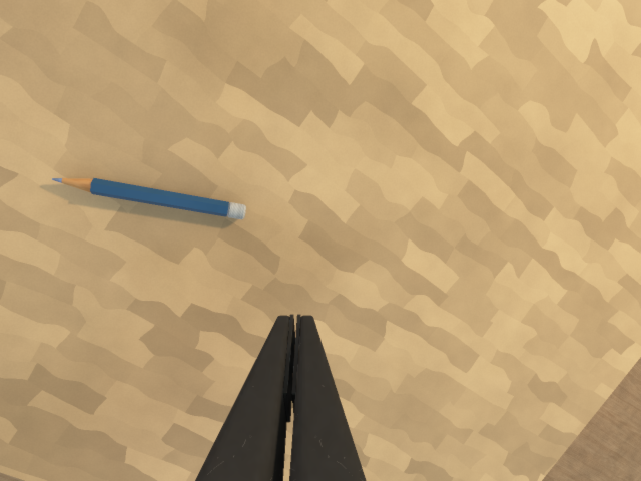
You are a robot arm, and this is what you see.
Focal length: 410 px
[request] Which one is more distant from the lens: pixel column 11, row 61 or pixel column 392, row 228? Answer in a sentence.
[reply] In this photo, of pixel column 11, row 61 and pixel column 392, row 228, the more distant one is pixel column 392, row 228.
[request] Now determine: pixel column 197, row 14 or pixel column 326, row 341, which is farther from the camera? Answer in a sentence.
[reply] Between pixel column 197, row 14 and pixel column 326, row 341, the one lying at greater depth is pixel column 326, row 341.
[request] Checking: how far is the pencil at pixel column 156, row 196 from pixel column 11, row 61? Answer in a sentence.
[reply] From the pencil at pixel column 156, row 196 to pixel column 11, row 61 it is 0.092 m.
[request] Would pixel column 104, row 16 be farther from the viewpoint than pixel column 150, row 370?
[reply] no
[request] What's the camera depth reading for the pencil at pixel column 156, row 196? Answer in a sentence.
[reply] The distance between the lens and the pencil at pixel column 156, row 196 is 0.222 m.
[request] What is the depth value of pixel column 40, row 338? Answer in a sentence.
[reply] Pixel column 40, row 338 sits 0.234 m from the camera.
[request] Judging from the image, how far is pixel column 150, row 370 from pixel column 326, row 341? Answer in a sentence.
[reply] The actual distance between pixel column 150, row 370 and pixel column 326, row 341 is close to 0.113 m.
